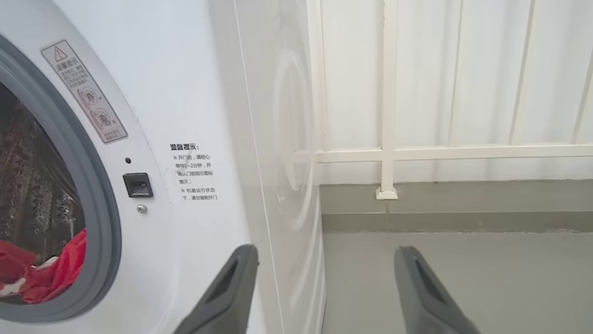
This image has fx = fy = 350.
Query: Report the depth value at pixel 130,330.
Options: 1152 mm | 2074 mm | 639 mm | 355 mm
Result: 355 mm
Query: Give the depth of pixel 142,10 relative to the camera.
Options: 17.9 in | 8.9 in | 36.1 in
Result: 8.9 in
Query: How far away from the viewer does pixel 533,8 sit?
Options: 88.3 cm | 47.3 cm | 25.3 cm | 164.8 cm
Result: 88.3 cm
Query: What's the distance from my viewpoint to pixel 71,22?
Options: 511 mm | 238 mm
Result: 238 mm
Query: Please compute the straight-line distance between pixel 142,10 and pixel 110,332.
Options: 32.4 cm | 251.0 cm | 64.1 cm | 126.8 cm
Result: 32.4 cm
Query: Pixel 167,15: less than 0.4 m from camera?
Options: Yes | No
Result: Yes
